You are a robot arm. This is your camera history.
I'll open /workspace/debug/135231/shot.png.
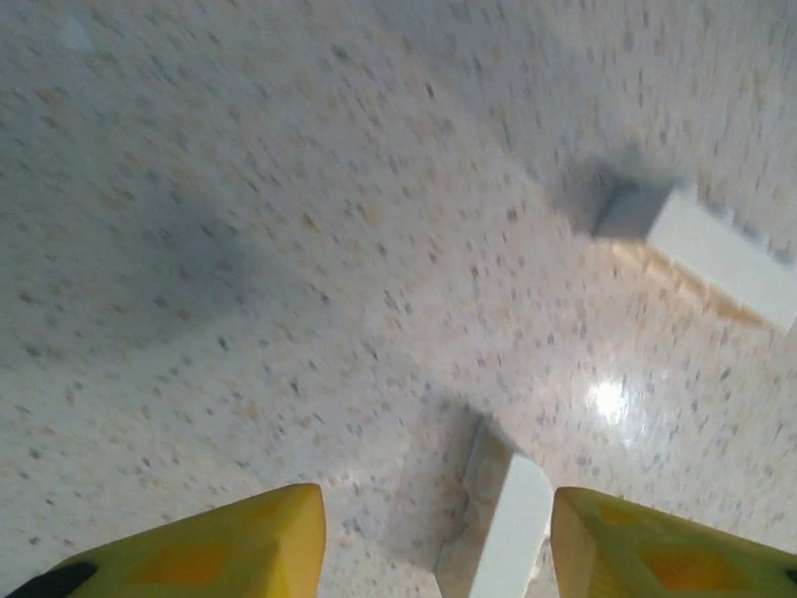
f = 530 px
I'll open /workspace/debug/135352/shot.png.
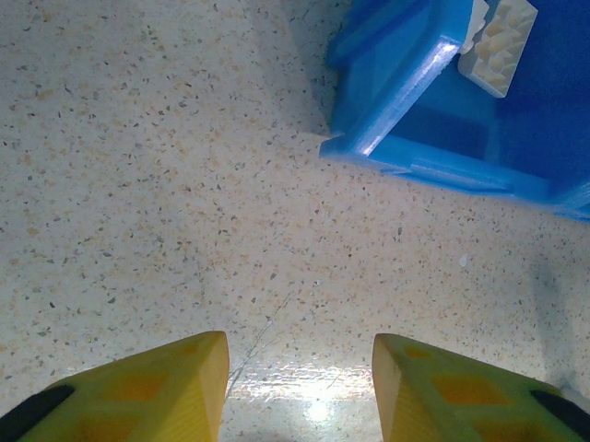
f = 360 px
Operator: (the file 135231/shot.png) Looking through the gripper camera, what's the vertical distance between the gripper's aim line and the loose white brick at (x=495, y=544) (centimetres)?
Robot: Down: 6.3 cm.
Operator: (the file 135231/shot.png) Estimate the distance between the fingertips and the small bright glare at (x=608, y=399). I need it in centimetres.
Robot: 12.5 cm.
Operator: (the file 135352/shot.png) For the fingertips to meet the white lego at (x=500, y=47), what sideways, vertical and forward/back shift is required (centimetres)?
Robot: Right: 12.9 cm / up: 6.8 cm / forward: 19.3 cm.
